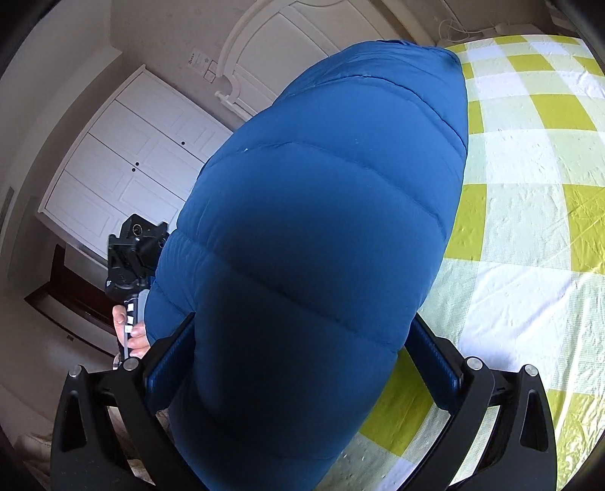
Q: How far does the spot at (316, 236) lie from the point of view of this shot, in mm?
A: Approximately 79mm.
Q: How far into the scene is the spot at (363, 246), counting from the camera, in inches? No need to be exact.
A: Approximately 3in.
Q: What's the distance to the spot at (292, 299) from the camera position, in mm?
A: Approximately 80mm.
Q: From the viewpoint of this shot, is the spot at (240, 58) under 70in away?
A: Yep.
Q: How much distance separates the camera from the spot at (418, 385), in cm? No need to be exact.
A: Approximately 10cm.
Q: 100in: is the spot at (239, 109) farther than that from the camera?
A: Nope.
